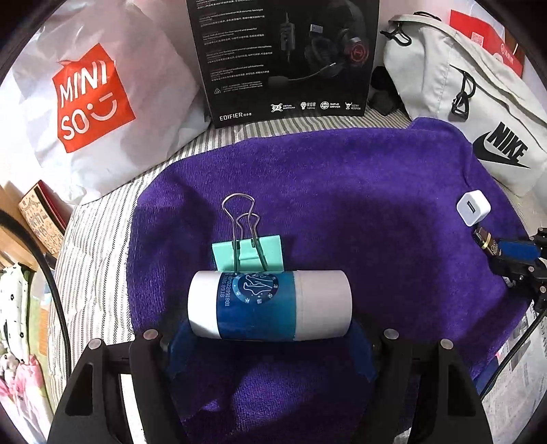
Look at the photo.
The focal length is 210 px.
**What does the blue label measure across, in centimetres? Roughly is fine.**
3

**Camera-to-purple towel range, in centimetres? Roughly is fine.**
16

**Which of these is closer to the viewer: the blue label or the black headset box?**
blue label

